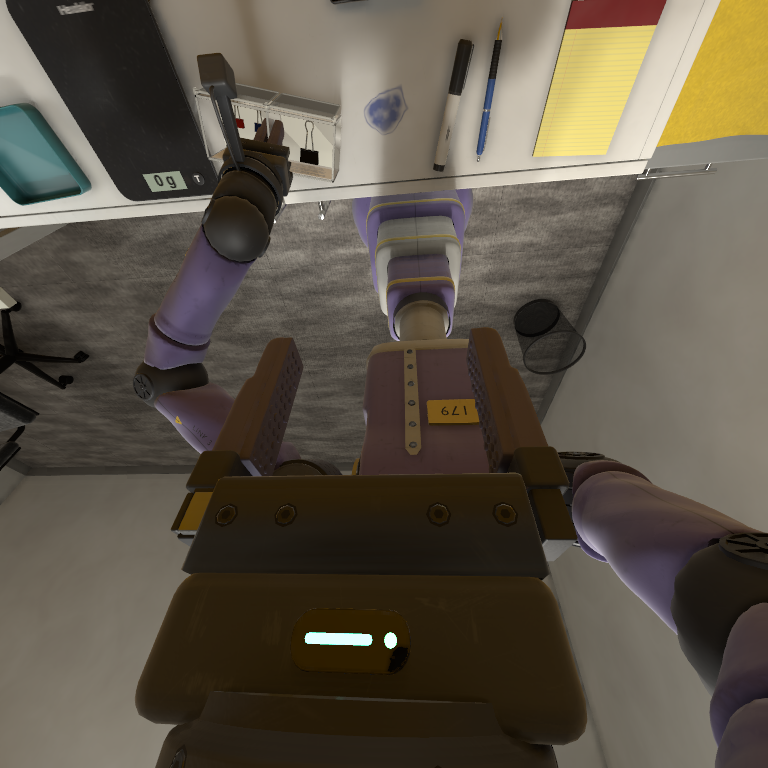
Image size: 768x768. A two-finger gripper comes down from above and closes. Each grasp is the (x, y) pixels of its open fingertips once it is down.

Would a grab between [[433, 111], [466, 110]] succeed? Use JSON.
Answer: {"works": true}

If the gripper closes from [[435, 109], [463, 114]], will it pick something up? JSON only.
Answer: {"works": true}

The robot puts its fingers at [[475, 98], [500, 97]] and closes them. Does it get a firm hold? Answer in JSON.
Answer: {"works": true}

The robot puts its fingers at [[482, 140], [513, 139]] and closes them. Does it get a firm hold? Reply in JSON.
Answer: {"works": false, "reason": "finger_hits_object"}

